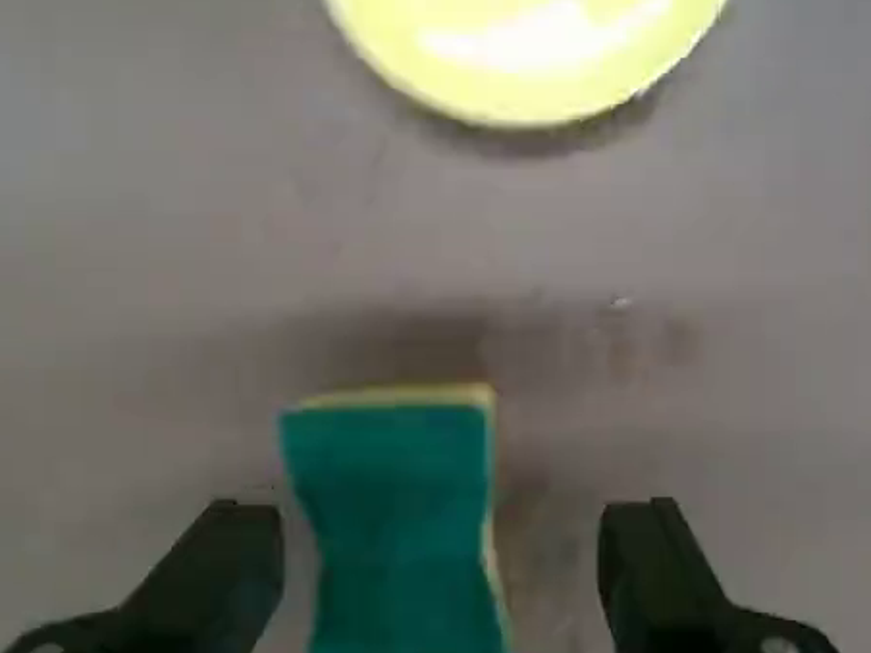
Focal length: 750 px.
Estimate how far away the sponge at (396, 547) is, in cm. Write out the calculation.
Actual size ≈ 5.6 cm
Edges: (319, 552), (492, 541)
Size in the image = √((492 - 319)² + (552 - 541)²) = 173 px
Depth = focal length · actual size / size in the image = 750 · 5.6 / 173 = 24.3 cm
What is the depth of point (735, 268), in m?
0.250
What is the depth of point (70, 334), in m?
0.264
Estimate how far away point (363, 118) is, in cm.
25.0
